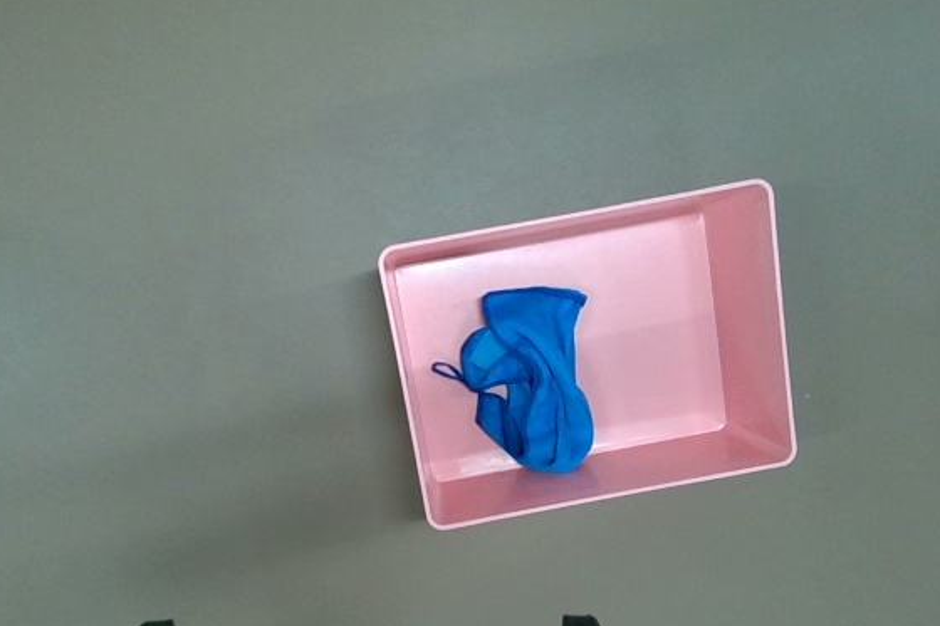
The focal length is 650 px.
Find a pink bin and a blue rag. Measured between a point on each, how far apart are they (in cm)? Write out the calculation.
Pink bin: pixel (746, 324), depth ≈ 58.0 cm
Blue rag: pixel (532, 380), depth ≈ 60.4 cm
Difference across the image ≈ 19.4 cm
Depth difference = 60.4 − 58.0 = 2.4 cm
Total distance = √(difference across the image² + depth difference²) = √(19.4² + 2.4²) = 19.5 cm
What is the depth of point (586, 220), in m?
0.57
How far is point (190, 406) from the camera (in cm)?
63.4
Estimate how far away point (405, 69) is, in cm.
58.6
